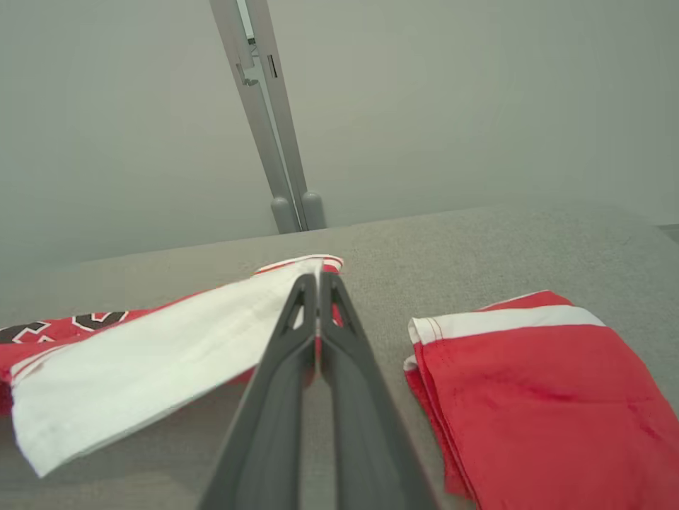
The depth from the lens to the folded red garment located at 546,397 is 9.6 inches.
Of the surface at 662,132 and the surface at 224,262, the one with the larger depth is the surface at 662,132.
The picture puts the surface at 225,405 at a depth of 10.9 inches.
